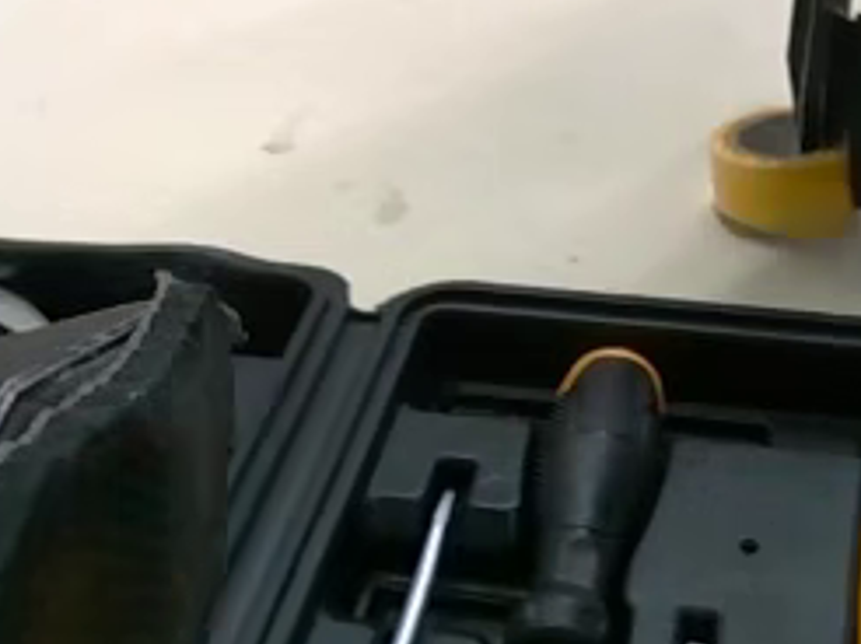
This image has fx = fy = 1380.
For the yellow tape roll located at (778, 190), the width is 3.8 cm.
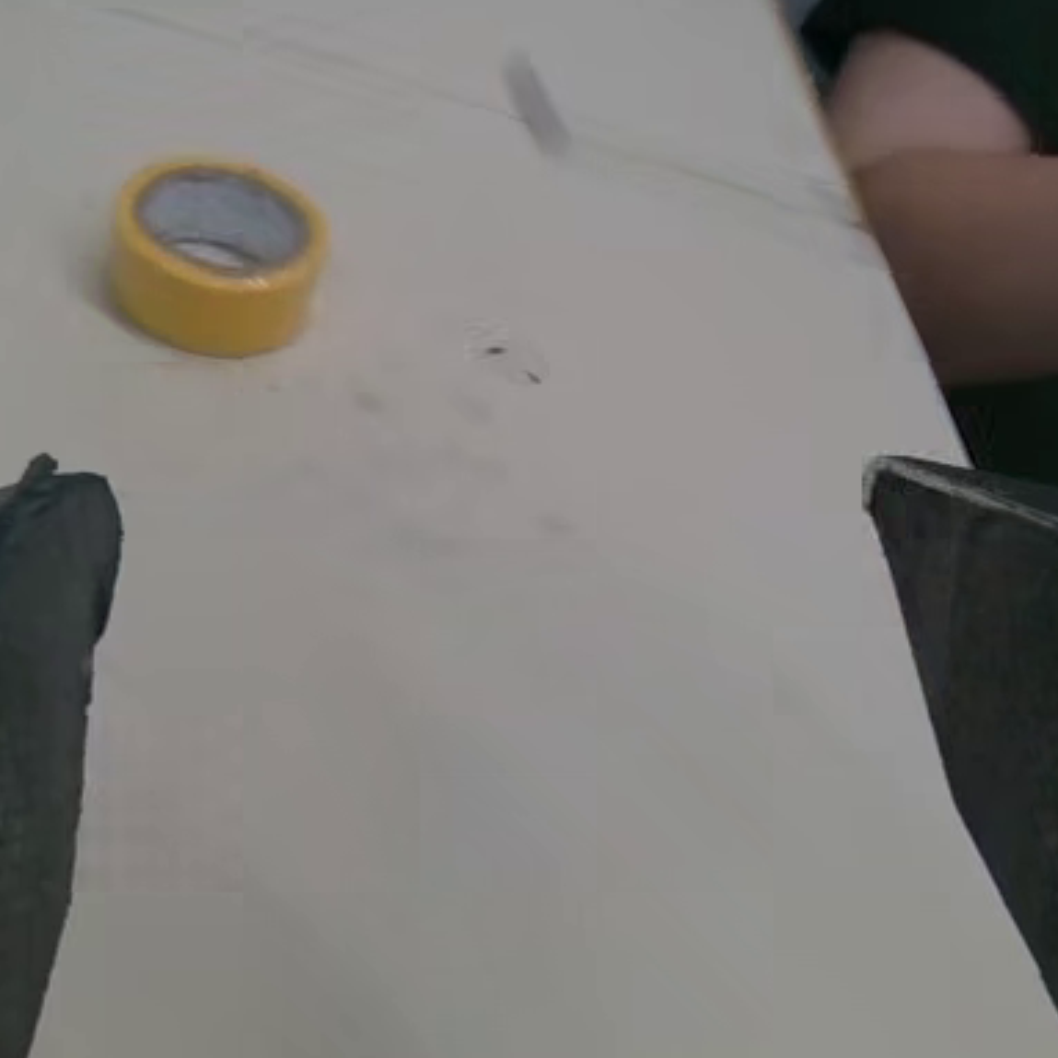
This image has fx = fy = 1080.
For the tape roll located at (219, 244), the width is 4.4 cm.
